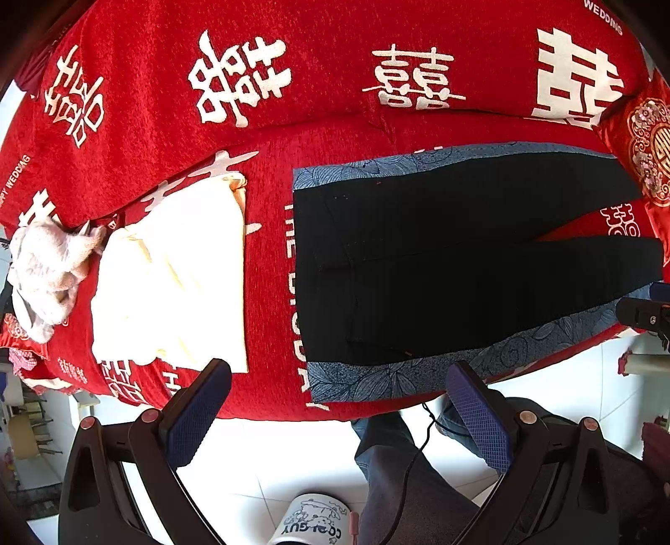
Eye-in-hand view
Work out how far the surface at <332, 81> is from the camera's viewpoint.
Roughly 33.9 centimetres from the viewpoint.

What's the spatial distance between the surface at <167, 322> and the surface at <444, 389>?
Roughly 45.2 centimetres in a straight line.

In this image, which is closer: the surface at <321, 297> or the surface at <374, 126>?
The surface at <321, 297> is the nearer one.

How do the surface at <442, 153> and the surface at <444, 389> compare, which is closer to the camera?
The nearer one is the surface at <444, 389>.

please estimate depth for the surface at <367, 66>
Approximately 33.6 centimetres.

Tell me the distance from the viewpoint to the surface at <167, 322>.
Close to 38.1 centimetres.

